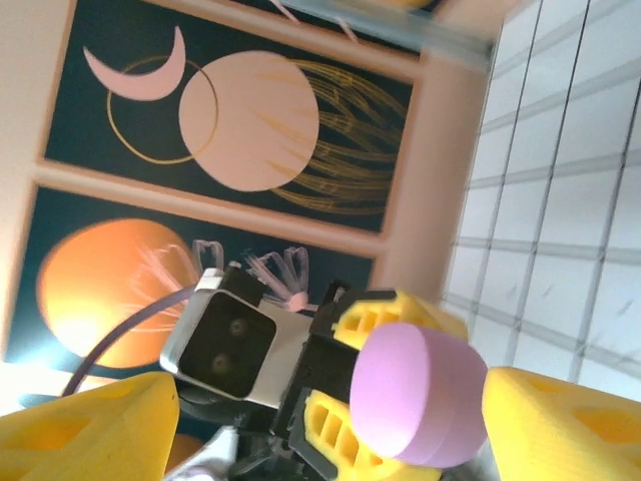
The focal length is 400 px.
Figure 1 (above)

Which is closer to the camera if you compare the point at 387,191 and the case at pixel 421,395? the case at pixel 421,395
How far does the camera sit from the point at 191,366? 16.9 cm
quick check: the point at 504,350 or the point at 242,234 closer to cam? the point at 504,350
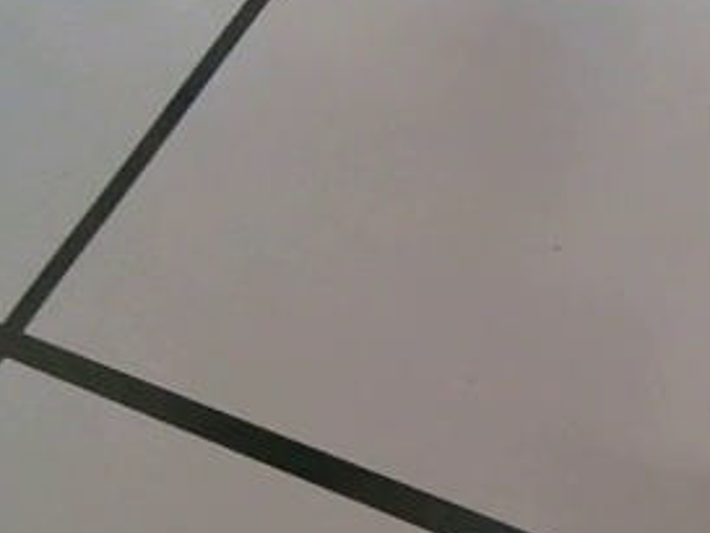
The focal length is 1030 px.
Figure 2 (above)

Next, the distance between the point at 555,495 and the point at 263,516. 3.3 cm
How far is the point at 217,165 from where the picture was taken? 15.2 cm
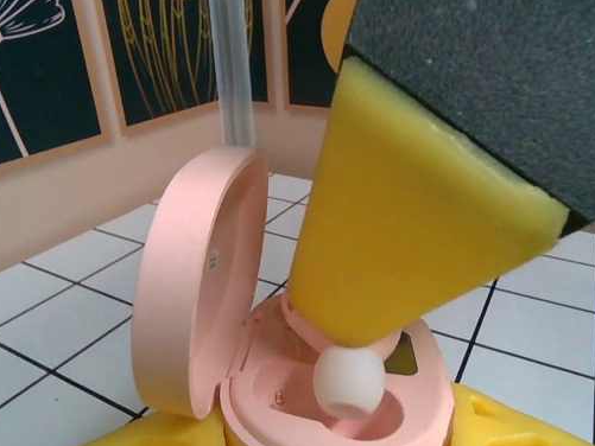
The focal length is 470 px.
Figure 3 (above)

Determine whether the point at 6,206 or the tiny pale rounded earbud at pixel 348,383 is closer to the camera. the tiny pale rounded earbud at pixel 348,383
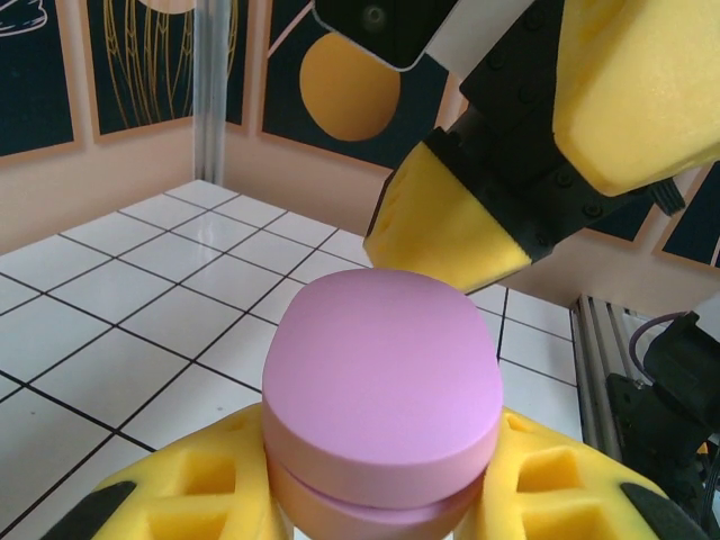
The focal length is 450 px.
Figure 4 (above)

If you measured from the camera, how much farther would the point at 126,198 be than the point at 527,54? 57.7 cm
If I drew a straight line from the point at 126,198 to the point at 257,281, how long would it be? 30.0 cm
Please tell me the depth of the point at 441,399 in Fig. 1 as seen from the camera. 10.4 cm
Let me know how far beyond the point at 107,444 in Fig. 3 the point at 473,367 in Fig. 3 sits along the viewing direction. 31.0 cm
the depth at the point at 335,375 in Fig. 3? 7.0 cm
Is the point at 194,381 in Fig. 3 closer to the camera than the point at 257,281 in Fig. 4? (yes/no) yes
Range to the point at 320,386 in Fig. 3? 7.1 cm
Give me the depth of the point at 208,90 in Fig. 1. 70.6 cm
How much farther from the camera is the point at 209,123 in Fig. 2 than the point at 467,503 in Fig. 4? 9.1 cm
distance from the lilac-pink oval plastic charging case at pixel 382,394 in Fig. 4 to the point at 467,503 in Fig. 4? 2.1 cm
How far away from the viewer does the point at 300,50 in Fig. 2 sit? 16.2 cm
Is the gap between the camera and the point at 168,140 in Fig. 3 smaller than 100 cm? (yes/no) yes
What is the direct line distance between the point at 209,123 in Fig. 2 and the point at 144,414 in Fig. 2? 4.8 cm
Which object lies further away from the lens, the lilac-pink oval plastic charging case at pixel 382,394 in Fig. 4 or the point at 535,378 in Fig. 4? the point at 535,378 in Fig. 4
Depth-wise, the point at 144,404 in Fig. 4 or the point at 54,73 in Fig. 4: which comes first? the point at 144,404 in Fig. 4
